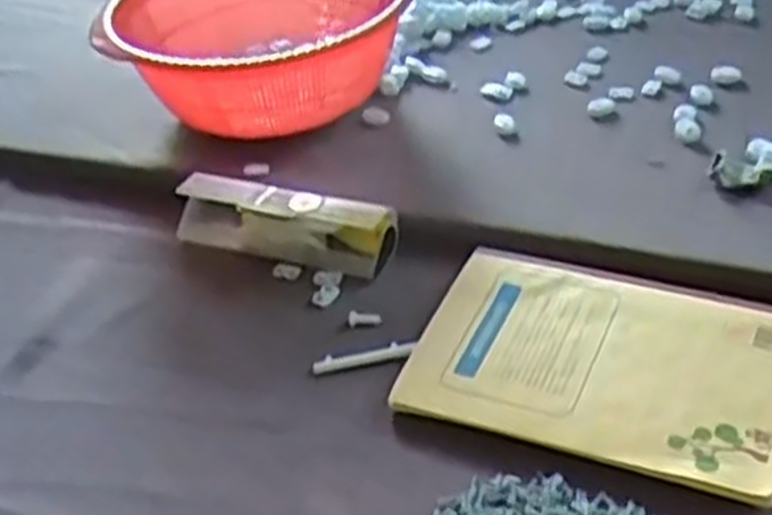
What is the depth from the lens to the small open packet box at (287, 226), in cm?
62.8
